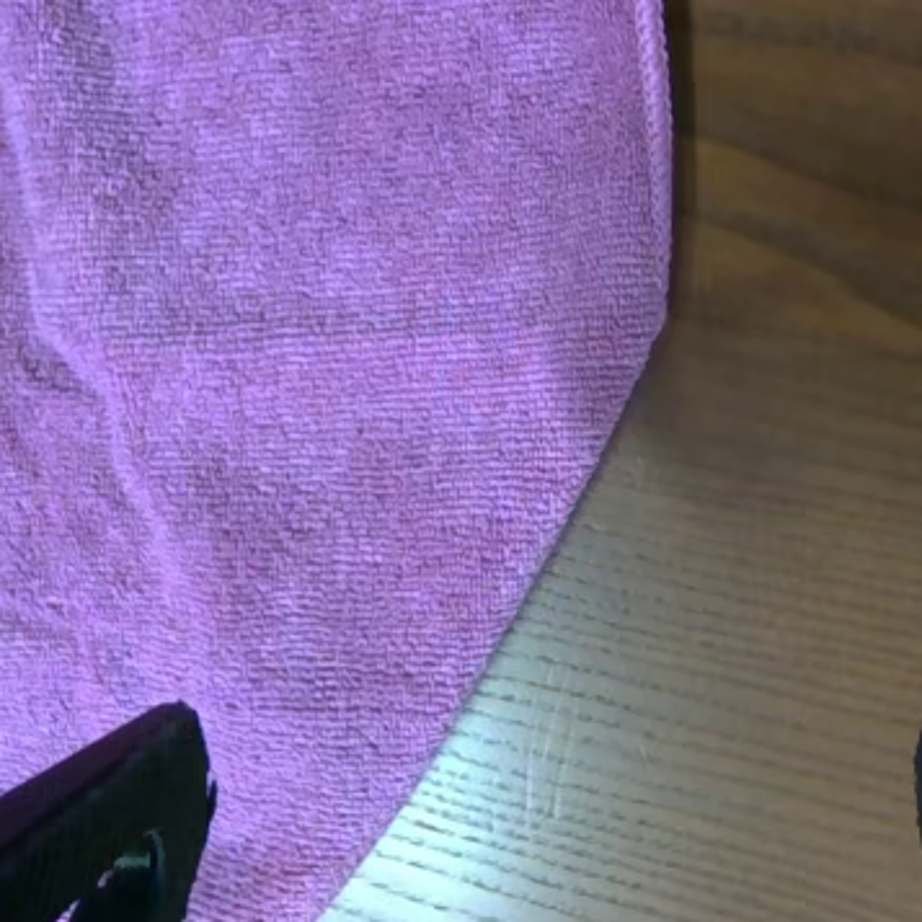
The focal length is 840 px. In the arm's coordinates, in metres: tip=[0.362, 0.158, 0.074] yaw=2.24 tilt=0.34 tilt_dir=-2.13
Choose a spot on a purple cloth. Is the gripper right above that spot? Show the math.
Purple cloth: at (200, 267)
Spot straight below the gripper: (598, 582)
Offset right in the picture: about -0.087 m
Offset up in the picture: about 0.066 m
Picture right, in the arm's axes = (cos(yaw), sin(yaw)) = (cos(2.24), sin(2.24)) = (-0.620, 0.784)
Picture up, in the arm's axes = (-sin(yaw), cos(yaw)) = (-0.784, -0.620)
Move = offset right * picture right + offset up * picture up = -0.087 * (-0.620, 0.784) + 0.066 * (-0.784, -0.620) = (0.002, -0.109) m
New position = tip + move = (0.362, 0.158) + (0.002, -0.109) = (0.364, 0.049) m
Distance to move = sqrt(0.002^2 + (-0.109)^2) = 0.109 m
Lined up (within 0.02 m)? 0.109 >= 0.02, so no
